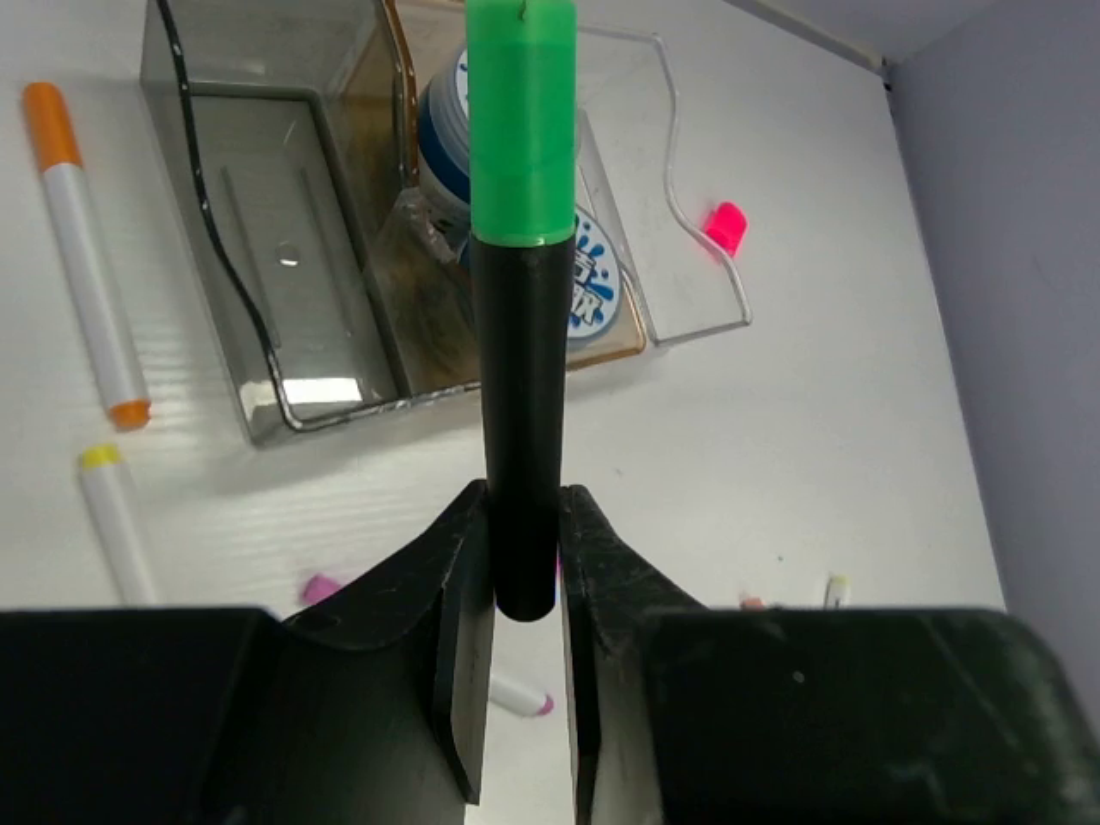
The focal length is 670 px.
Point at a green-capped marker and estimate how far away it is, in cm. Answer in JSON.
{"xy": [521, 42], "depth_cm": 8.4}
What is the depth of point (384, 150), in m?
0.280
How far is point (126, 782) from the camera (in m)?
0.030
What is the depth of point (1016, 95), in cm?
62.6
